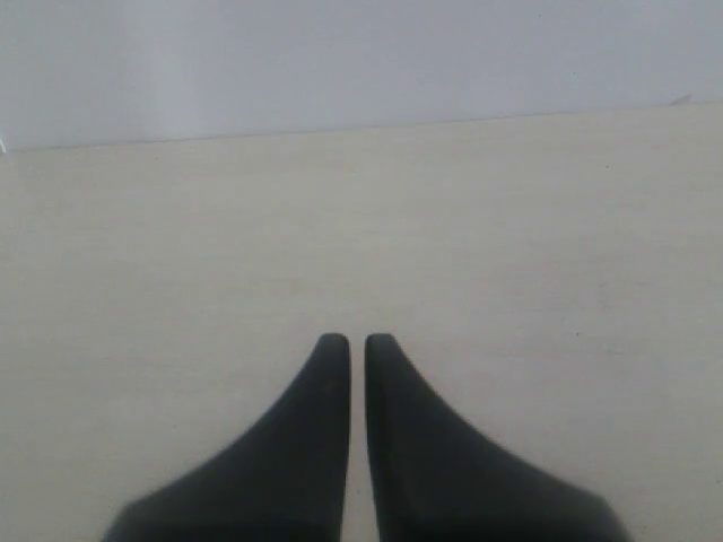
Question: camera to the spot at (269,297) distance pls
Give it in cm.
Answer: I'd say 40.4 centimetres.

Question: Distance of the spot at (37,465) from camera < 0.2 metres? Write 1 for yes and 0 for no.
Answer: 0

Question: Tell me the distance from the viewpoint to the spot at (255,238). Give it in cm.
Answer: Around 46.8 centimetres.

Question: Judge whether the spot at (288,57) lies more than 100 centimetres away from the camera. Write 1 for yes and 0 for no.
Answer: 0

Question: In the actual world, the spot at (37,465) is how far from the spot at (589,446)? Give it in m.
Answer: Just about 0.292 metres.

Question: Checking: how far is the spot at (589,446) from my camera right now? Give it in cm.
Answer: The depth is 29.3 centimetres.

